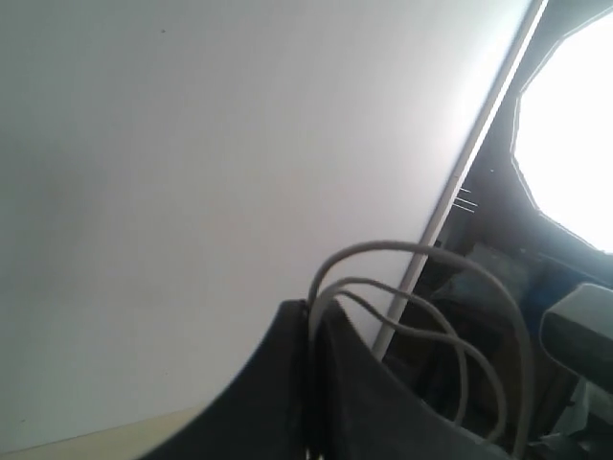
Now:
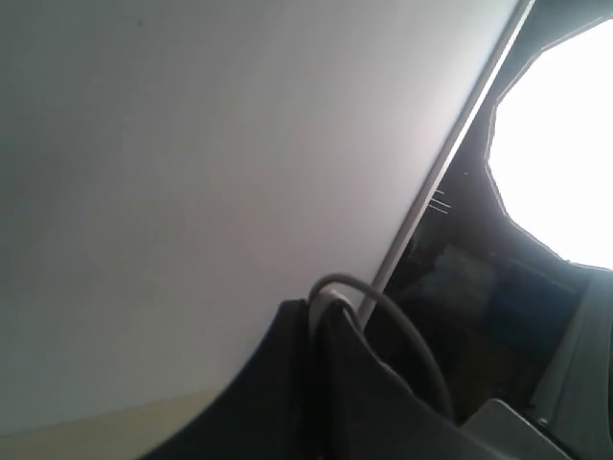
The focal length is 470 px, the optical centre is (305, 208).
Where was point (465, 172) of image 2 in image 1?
[490, 168]
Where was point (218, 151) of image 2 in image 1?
[243, 157]
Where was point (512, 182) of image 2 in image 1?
[540, 175]
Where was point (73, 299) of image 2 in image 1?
[111, 307]
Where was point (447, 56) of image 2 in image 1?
[466, 50]
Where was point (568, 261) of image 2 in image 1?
[603, 251]
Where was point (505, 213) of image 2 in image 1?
[535, 207]
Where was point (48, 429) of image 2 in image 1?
[92, 436]
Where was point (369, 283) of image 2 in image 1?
[394, 286]
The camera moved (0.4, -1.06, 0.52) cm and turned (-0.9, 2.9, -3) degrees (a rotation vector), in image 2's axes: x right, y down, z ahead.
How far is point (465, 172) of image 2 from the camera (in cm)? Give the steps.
In image 1: (490, 168)
Lens distortion: small
Corrected for the turn = (490, 168) rotated by (0.9, -2.9, 3) degrees = (465, 170)
Shift in y = 170 - 172 = -2 px, too small to triangulate
Estimated depth ≈ 367.8 cm
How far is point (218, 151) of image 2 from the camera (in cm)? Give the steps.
In image 1: (243, 157)
Lens distortion: small
Corrected for the turn = (243, 157) rotated by (0.9, -2.9, 3) degrees = (221, 145)
Shift in y = 145 - 151 = -6 px, too small to triangulate
Estimated depth ≈ 70.0 cm
